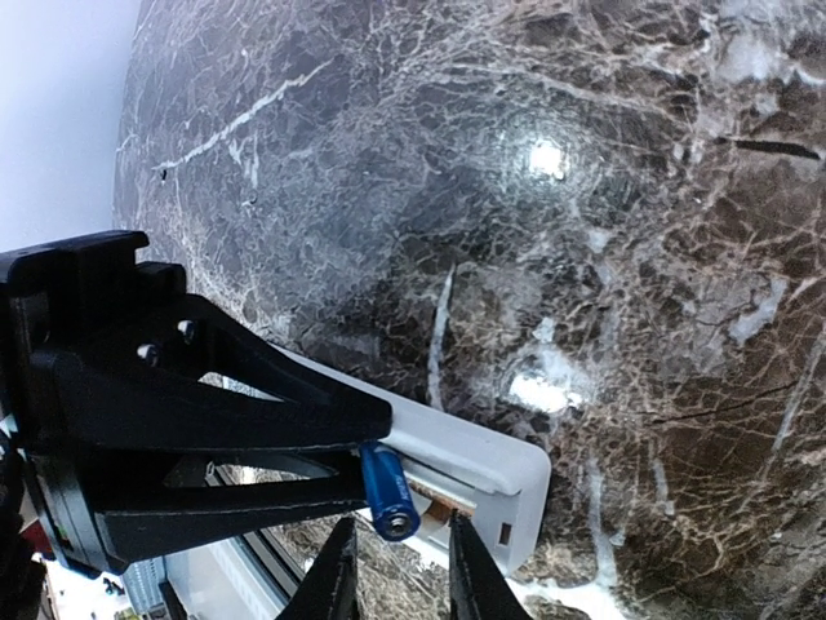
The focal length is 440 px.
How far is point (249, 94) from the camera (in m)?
0.195
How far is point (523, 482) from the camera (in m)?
0.094
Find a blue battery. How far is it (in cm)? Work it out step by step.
Pixel: (396, 522)
Edge pixels: (366, 497), (407, 483)
Span in pixels = √((407 - 366)² + (497 - 483)²) = 43 px
True span ≈ 1.0 cm
Depth = focal length × true span / span in pixels = 440 × 1.0 / 43 = 10.2 cm
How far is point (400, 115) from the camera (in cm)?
12.5
